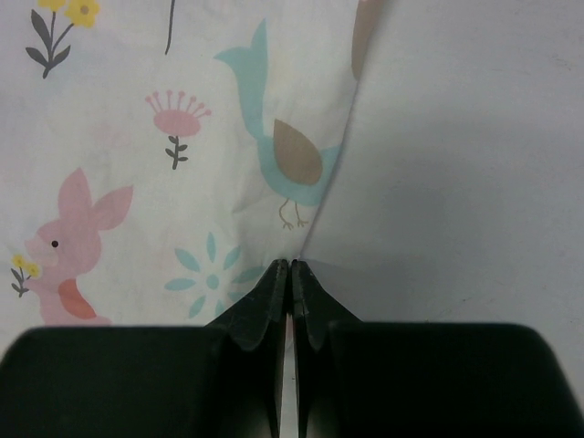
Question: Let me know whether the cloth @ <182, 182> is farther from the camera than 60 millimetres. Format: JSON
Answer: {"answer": true}

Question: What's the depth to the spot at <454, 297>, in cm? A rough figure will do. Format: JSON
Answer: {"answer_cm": 14}

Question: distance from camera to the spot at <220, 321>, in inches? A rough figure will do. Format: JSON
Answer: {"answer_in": 3}

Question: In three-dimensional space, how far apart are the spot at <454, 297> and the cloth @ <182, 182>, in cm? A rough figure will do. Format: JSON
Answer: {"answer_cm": 12}

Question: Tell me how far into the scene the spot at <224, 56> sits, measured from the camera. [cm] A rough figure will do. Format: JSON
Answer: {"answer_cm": 13}

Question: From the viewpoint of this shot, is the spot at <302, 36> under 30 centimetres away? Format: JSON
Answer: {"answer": true}

